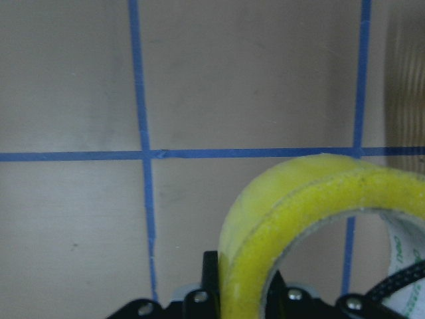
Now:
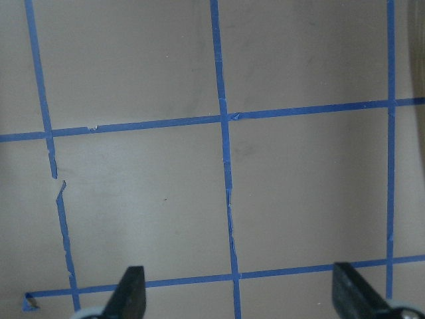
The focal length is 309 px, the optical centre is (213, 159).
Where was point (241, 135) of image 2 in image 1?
[167, 176]
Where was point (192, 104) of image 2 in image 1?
[107, 136]
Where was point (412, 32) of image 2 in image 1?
[391, 64]
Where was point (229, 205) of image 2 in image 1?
[151, 257]
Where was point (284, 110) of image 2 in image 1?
[221, 151]
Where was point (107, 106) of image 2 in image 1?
[1, 131]
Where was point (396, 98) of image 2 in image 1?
[362, 145]
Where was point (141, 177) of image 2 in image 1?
[43, 217]
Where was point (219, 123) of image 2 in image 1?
[140, 161]
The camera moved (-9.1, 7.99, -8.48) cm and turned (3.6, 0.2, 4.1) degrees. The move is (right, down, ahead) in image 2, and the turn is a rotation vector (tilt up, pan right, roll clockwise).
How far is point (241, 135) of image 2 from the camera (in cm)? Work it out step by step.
Same point in image 1: (167, 176)
Lens distortion: small
Corrected for the turn = (167, 176) rotated by (-3.6, -0.2, -4.1) degrees = (168, 199)
Shift in x = 168 - 241 = -73 px
Pixels from centre = 168 - 213 = -45 px
Depth = (focal length * move right - pixels from centre * move ahead) / shift = (309 * (-9.1) - (-45) * (-8.48)) / (-73) = (-2811.9 - 381.6) / (-73) = -3193.5 / (-73) = 43.7 cm
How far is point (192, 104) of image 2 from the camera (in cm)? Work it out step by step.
Same point in image 1: (107, 136)
Lens distortion: small
Corrected for the turn = (107, 136) rotated by (-3.6, -0.2, -4.1) degrees = (105, 163)
Shift in x = 105 - 192 = -87 px
Pixels from centre = 105 - 213 = -108 px
Depth = (focal length * move right - pixels from centre * move ahead) / shift = (309 * (-9.1) - (-108) * (-8.48)) / (-87) = (-2811.9 - 915.84) / (-87) = -3727.74 / (-87) = 42.8 cm
